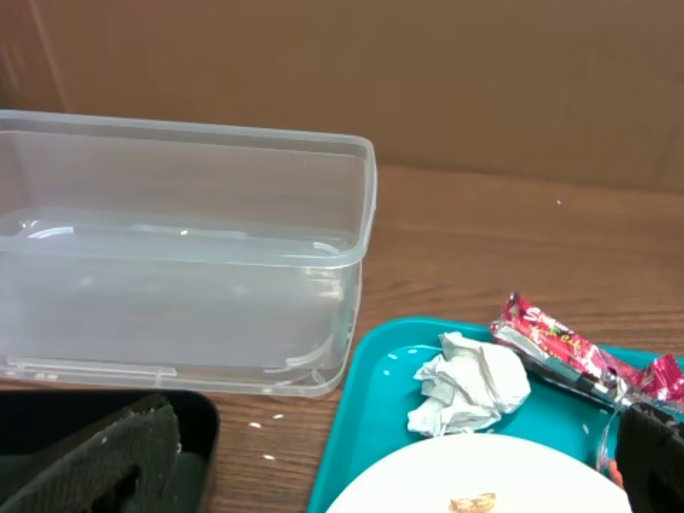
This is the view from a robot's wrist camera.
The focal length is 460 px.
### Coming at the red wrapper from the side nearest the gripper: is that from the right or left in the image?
left

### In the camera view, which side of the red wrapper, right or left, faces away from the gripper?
right

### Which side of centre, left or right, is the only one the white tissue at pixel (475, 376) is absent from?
left

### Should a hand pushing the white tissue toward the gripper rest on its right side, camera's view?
yes

